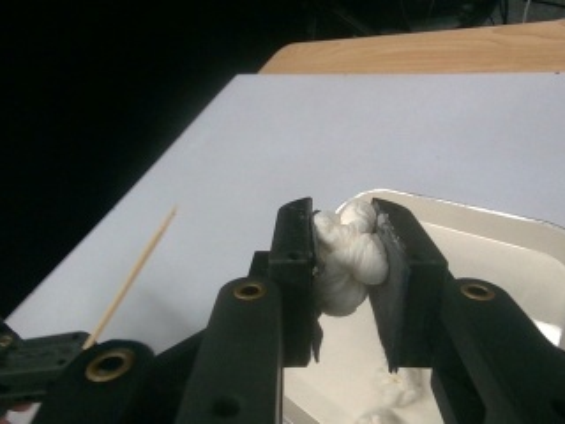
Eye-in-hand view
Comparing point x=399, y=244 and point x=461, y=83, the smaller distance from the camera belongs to point x=399, y=244.
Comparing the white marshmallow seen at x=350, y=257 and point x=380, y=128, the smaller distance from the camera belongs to the white marshmallow seen at x=350, y=257.
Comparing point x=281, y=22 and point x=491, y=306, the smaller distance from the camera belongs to point x=491, y=306.
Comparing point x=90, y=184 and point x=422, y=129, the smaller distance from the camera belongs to point x=422, y=129.
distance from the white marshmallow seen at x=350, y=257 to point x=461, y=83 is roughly 278 mm
